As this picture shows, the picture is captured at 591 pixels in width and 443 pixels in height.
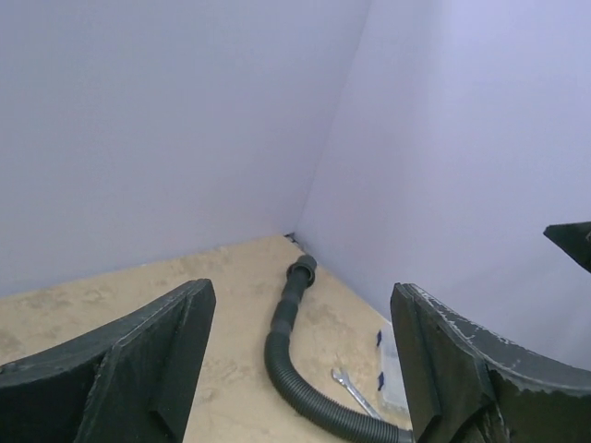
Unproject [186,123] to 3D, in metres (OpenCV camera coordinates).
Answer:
(-0.204, -0.186, 0.767)

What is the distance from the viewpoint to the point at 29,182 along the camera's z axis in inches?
25.27

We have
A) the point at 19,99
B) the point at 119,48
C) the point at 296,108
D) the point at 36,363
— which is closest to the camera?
the point at 36,363

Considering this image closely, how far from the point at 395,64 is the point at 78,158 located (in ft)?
2.202

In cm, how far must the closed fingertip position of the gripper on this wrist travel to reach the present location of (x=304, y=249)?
104.4

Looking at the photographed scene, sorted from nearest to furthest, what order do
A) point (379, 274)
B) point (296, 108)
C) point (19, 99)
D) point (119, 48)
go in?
point (19, 99)
point (119, 48)
point (296, 108)
point (379, 274)

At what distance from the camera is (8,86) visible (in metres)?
0.564

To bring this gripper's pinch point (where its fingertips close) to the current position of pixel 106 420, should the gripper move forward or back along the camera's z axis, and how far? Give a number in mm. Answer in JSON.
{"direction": "back", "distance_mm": 71}

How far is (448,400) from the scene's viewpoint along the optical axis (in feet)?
0.281

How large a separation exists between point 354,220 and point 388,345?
354 millimetres

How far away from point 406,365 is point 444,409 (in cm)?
3.7

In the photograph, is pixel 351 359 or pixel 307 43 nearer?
pixel 351 359

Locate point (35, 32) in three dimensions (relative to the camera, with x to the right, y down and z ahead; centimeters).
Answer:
(-34.5, -25.2, 55.1)

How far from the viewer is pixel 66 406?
6.5 centimetres

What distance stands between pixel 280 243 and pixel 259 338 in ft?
1.228

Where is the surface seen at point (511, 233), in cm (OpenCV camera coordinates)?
(42.8, 2.5, 75.4)

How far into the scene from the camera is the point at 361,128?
0.981m

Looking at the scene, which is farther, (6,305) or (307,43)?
(307,43)

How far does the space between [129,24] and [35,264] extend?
436mm

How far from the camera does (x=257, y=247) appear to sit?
1.059 meters

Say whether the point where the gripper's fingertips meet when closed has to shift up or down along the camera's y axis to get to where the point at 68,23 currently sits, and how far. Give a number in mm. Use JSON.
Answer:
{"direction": "up", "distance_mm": 299}

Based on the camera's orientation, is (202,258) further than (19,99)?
Yes

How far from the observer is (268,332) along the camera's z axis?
79.5 cm

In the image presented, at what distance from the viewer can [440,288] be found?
884 millimetres

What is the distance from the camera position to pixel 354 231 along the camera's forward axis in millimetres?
1044

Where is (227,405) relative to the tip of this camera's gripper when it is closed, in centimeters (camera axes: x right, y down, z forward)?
(-10.9, 26.6, 48.4)

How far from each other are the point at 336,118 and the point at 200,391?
28.24 inches
